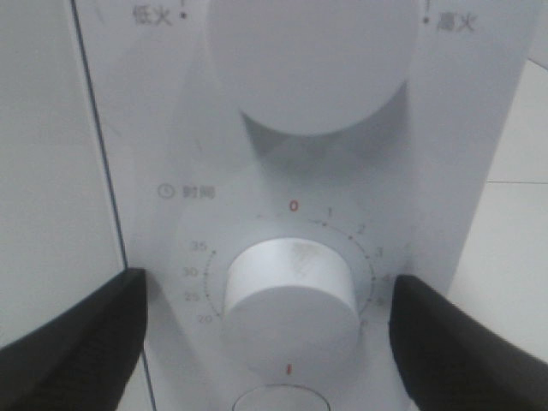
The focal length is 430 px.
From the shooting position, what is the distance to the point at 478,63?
0.091 m

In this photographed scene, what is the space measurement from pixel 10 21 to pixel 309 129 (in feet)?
0.213

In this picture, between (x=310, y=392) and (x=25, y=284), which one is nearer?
(x=25, y=284)

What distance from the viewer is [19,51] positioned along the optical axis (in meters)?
0.091

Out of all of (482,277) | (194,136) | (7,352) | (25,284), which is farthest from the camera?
(482,277)

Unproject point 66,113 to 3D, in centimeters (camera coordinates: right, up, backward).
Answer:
(-4.7, 1.7, -9.8)

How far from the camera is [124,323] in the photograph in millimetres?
96

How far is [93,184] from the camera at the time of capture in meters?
0.107

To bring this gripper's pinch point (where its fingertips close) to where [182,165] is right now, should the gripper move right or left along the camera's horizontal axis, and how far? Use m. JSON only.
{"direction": "left", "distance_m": 0.022}

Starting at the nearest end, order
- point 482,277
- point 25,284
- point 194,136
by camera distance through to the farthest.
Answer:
point 194,136, point 25,284, point 482,277

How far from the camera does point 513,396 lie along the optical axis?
7.5 cm

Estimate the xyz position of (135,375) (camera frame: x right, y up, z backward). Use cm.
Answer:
(-4.7, -6.2, -14.5)

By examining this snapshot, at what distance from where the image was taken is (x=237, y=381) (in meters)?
0.145

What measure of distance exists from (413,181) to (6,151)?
98 millimetres

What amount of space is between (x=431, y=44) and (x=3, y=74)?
9.1 cm

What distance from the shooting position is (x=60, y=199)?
0.361 feet

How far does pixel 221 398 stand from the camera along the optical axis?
0.150 m

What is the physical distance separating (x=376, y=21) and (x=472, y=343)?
0.218 ft

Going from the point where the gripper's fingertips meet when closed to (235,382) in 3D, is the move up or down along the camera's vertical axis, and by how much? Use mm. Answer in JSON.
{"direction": "down", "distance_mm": 34}

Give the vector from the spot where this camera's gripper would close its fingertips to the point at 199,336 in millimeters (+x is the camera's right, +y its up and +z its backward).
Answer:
(-24, -14, -13)

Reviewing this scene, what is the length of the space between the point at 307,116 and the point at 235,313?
0.054m

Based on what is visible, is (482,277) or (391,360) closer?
(391,360)

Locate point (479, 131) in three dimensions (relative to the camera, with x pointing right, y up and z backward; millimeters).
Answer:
(47, 13, -99)

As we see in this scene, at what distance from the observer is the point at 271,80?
77 mm

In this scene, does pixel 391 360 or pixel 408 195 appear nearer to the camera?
pixel 408 195

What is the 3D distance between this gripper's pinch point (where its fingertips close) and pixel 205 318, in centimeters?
2.4

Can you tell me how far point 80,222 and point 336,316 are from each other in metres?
0.070
